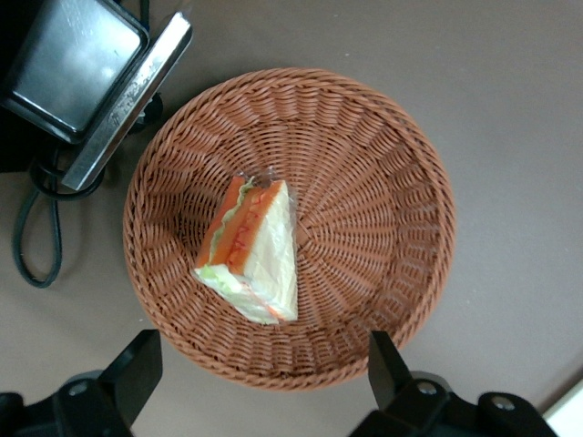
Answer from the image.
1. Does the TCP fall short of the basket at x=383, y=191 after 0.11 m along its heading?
yep
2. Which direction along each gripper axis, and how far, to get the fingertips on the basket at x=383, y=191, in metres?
0.101 m right / 0.052 m up / 0.193 m forward
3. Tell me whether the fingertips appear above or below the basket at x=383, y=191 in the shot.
below
